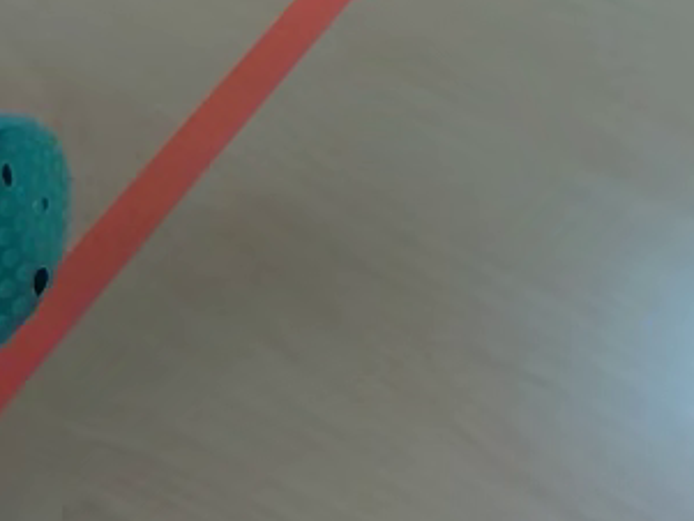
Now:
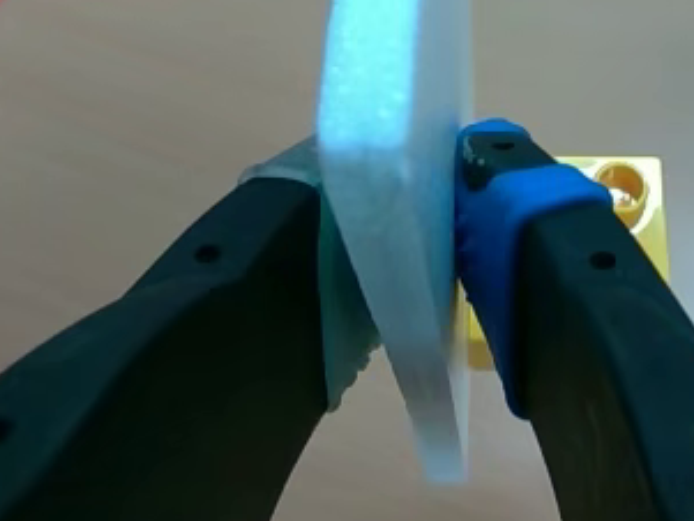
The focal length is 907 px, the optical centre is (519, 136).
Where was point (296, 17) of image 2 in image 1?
[634, 31]
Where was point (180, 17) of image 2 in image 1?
[533, 14]
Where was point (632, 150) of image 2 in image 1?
out of view
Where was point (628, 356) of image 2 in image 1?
on the gripper
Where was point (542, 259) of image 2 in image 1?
on the gripper
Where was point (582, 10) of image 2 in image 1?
out of view
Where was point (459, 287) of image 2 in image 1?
on the gripper
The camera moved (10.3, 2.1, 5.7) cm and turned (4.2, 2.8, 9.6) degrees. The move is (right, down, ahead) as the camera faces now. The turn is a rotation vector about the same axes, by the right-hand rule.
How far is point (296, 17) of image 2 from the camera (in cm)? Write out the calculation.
Same point in image 1: (634, 31)
Lens distortion: small
Without the rotation = (634, 31) rotated by (-4.2, -2.8, -9.6) degrees = (575, 84)
Shift in x = 575 - 296 = 279 px
Pixels from centre = 575 - 519 = 56 px
Depth = (focal length * move right - pixels from centre * move ahead) / shift = (907 * 10.3 - 56 * 5.7) / 279 = (9342.1 - 319.2) / 279 = 9022.9 / 279 = 32.3 cm
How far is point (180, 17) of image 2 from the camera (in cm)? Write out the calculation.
Same point in image 1: (533, 14)
Lens distortion: small
Without the rotation = (533, 14) rotated by (-4.2, -2.8, -9.6) degrees = (474, 84)
Shift in x = 474 - 180 = 294 px
Pixels from centre = 474 - 519 = -45 px
Depth = (focal length * move right - pixels from centre * move ahead) / shift = (907 * 10.3 - (-45) * 5.7) / 294 = (9342.1 - (-256.5)) / 294 = 9598.6 / 294 = 32.6 cm
